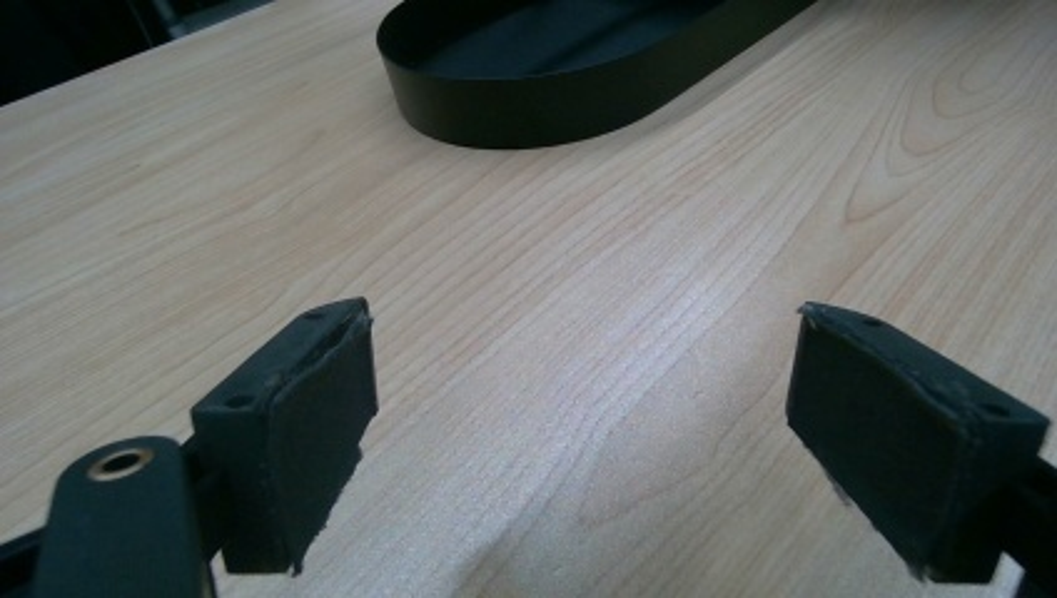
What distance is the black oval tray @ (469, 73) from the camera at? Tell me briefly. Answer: Looking through the camera, the black oval tray @ (469, 73) is about 273 millimeters away.
